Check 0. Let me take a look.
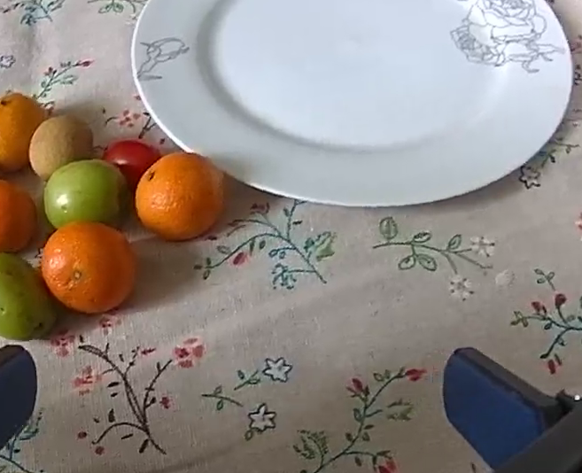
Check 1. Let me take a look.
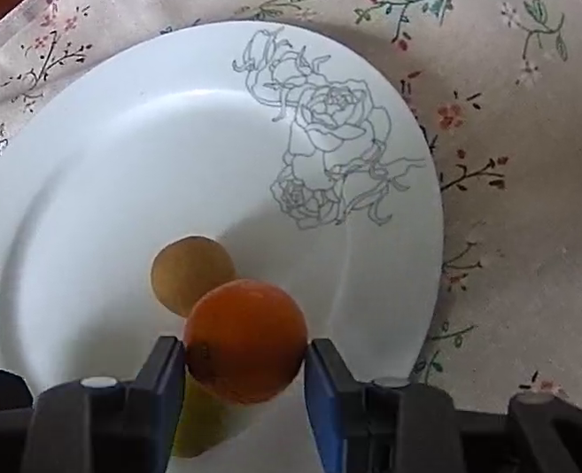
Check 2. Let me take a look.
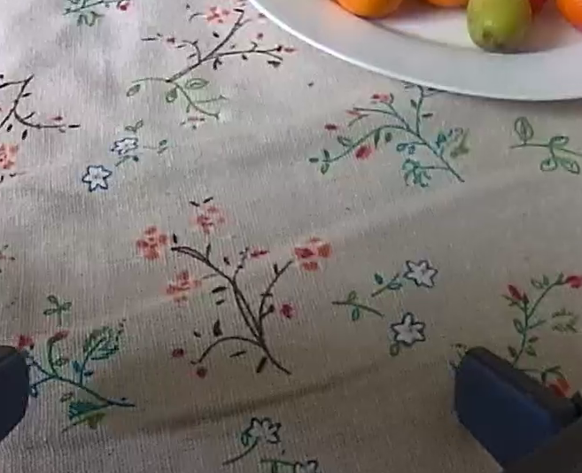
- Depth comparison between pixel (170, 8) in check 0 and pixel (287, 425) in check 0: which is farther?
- Pixel (170, 8) in check 0, it's more distant.
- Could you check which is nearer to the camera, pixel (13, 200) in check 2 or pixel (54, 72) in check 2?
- I'd say pixel (13, 200) in check 2.
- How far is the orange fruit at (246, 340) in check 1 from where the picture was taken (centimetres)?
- 13.9cm, roughly.
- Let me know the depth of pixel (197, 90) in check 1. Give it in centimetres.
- It's roughly 26.2cm from the lens.
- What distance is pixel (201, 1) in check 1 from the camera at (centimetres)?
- 29.9cm or so.
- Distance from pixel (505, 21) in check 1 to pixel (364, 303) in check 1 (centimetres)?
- Straight line: 10.8cm.
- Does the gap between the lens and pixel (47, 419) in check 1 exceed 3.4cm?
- yes
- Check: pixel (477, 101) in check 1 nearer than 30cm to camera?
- yes
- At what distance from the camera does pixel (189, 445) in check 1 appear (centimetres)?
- 19.2cm, roughly.
